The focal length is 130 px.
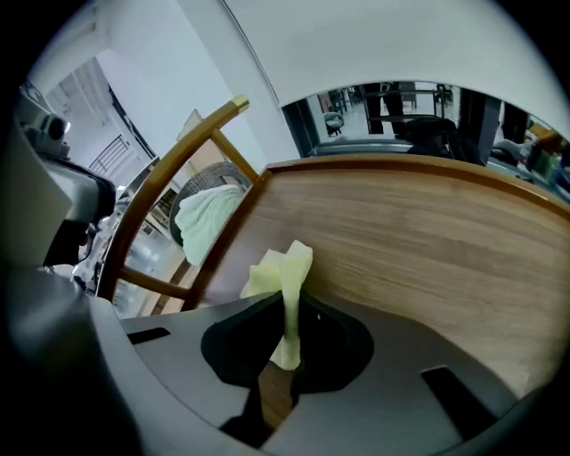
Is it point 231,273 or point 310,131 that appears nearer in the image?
point 231,273

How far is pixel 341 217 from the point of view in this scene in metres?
0.12

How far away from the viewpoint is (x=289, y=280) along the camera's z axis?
0.10 meters

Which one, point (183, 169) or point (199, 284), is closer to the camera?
point (199, 284)

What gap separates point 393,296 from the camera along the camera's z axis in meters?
0.07

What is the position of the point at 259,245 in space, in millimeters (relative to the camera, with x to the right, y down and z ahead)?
(-36, 22, 157)

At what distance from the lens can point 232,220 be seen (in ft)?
0.64

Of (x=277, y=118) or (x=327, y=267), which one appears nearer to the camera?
(x=327, y=267)

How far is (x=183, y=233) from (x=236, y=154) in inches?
22.90

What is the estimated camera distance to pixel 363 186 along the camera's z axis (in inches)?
4.93

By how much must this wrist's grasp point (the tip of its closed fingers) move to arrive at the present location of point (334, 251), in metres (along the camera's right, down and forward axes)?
(0.044, -0.032, 0.003)

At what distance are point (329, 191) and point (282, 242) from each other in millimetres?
76

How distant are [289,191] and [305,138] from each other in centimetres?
74.5

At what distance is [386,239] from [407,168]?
80mm

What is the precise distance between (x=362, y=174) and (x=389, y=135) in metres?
0.88

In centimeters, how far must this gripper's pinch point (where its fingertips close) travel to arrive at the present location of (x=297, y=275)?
1.9

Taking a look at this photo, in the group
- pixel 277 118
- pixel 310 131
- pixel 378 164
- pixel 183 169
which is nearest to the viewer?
pixel 378 164

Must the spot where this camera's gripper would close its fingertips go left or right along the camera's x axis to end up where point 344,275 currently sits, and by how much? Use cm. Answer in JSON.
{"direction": "right", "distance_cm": 4.9}

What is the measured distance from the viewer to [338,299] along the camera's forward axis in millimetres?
90

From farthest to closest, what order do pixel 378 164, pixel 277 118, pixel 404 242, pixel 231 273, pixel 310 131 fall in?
pixel 310 131, pixel 277 118, pixel 231 273, pixel 378 164, pixel 404 242

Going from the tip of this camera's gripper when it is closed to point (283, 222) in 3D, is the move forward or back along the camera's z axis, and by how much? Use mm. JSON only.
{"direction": "forward", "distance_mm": 50}

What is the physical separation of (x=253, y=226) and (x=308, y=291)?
0.11m

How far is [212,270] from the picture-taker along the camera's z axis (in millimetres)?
178

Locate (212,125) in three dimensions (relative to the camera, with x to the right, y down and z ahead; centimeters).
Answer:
(-10.7, -14.1, 14.4)

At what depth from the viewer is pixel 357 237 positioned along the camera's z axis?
0.11 m

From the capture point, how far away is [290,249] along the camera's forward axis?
13.3cm

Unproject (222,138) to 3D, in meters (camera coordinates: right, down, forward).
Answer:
(-0.100, -0.130, 0.164)
